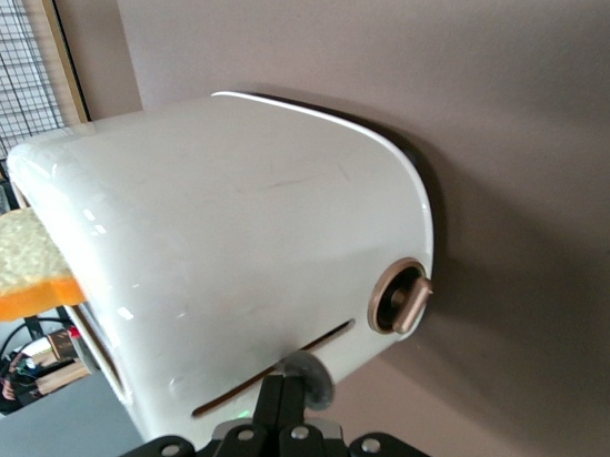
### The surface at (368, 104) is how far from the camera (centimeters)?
The camera is 23.4 cm from the surface at (368, 104).

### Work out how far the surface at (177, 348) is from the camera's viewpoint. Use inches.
Maybe 5.5 in.

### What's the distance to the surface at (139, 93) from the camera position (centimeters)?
It's roughly 50.0 cm from the lens.

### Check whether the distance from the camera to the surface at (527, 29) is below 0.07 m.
no

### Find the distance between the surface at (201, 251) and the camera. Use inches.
The surface at (201, 251) sits about 5.8 in away.

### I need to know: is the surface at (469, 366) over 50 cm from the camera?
no

